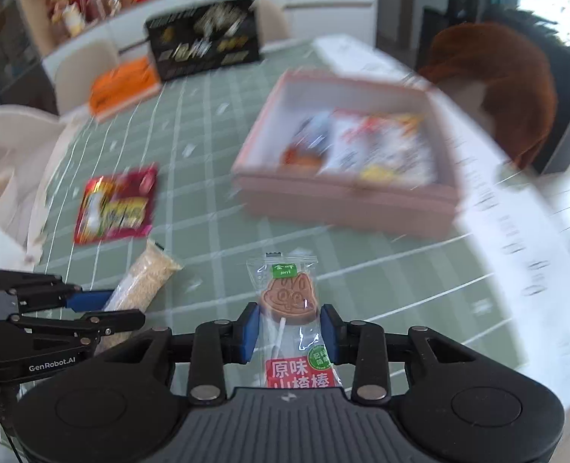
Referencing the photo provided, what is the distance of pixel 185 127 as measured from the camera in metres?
0.401

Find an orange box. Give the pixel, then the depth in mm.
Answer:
(123,87), 451 mm

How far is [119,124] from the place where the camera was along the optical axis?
45.4cm

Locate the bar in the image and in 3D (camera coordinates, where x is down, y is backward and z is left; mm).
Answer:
[145,283], at (42, -211, 115)

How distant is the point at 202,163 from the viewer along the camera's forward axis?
0.344m

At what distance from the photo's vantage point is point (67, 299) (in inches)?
7.19

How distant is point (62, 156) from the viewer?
0.436 meters

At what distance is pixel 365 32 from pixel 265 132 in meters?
1.335

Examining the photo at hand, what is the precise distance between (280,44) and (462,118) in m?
0.468

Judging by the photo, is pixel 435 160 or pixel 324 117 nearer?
pixel 435 160

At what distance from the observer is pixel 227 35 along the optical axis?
477 millimetres

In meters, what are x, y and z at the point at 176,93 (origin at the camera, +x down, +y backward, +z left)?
(-0.280, -0.488, 0.218)

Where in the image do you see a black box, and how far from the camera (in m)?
[206, 42], 0.479 m

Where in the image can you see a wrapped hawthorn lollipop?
[290,302]

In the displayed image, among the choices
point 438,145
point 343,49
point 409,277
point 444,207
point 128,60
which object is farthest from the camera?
point 128,60

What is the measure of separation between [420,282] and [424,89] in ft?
0.834

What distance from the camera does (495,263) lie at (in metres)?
0.226

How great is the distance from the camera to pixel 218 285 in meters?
0.246

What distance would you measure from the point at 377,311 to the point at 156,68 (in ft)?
2.069

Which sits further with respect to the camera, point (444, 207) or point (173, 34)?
point (173, 34)

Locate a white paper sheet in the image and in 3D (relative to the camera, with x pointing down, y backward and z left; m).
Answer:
(512, 223), at (-0.013, -0.248, -0.262)

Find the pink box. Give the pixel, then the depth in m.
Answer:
[345, 200], 0.231 m

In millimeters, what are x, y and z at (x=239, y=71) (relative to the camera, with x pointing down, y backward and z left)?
(-330, -508, 93)
